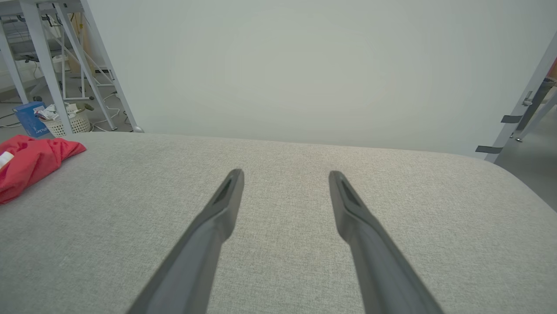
**Which is nearer in depth, the spot at x=45, y=169 or the spot at x=270, y=210?
Options: the spot at x=45, y=169 | the spot at x=270, y=210**
the spot at x=270, y=210

**Report the depth value at the spot at x=508, y=158.
Options: 42 inches | 108 inches | 67 inches | 26 inches**
42 inches

**does the camera sit more than 20 inches from the spot at x=63, y=116
Options: Yes | No**
Yes

**Please report the distance between the lens and the spot at x=442, y=279.
Options: 4 inches | 8 inches**
8 inches

**how far away is the spot at x=411, y=90 from the camera in this shot
Options: 21 inches | 11 inches**
21 inches

**is the spot at x=304, y=36 further away than 9.1 inches from cam
Options: Yes | No**
Yes

**Any idea how far the spot at x=304, y=36 is from the spot at x=63, y=116?
Options: 103 inches | 49 inches**
49 inches

